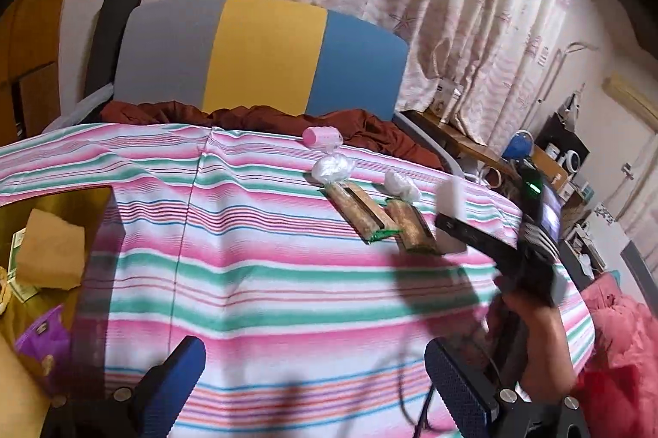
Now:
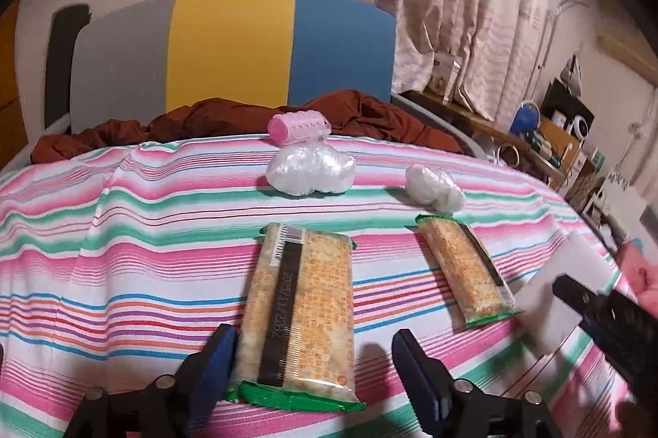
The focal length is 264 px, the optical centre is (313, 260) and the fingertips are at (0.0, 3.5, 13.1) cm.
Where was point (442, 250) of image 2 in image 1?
[397, 216]
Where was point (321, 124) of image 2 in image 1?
[337, 137]
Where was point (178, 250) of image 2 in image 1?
[261, 192]
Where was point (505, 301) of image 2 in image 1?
[431, 243]
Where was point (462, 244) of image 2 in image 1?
[409, 213]
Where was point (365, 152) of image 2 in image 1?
[363, 159]
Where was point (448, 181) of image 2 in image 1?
[409, 181]
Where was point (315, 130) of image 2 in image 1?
[333, 140]
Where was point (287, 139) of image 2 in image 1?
[314, 144]
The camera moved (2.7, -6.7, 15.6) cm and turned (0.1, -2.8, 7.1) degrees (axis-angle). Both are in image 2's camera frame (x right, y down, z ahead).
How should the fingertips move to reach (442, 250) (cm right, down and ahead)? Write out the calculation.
Match in image 1: (397, 216)
Lens distortion: too large to triangulate
Estimated depth ≈ 17.7 cm
Right of the camera ≈ 9.4 cm
Down from the camera ≈ -0.8 cm
Offset = (right, down, depth) − fingertips = (9.4, -0.8, 17.7) − (0.0, 3.5, 13.1) = (9.4, -4.3, 4.6) cm
Between the fingers? no
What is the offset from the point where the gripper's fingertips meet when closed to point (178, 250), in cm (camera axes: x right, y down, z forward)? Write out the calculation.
Match in image 1: (261, 192)
Lens distortion: too large to triangulate
Estimated depth ≈ 14.9 cm
Right of the camera ≈ -8.4 cm
Down from the camera ≈ -0.6 cm
Offset = (right, down, depth) − fingertips = (-8.4, -0.6, 14.9) − (0.0, 3.5, 13.1) = (-8.4, -4.1, 1.8) cm
Between the fingers? no
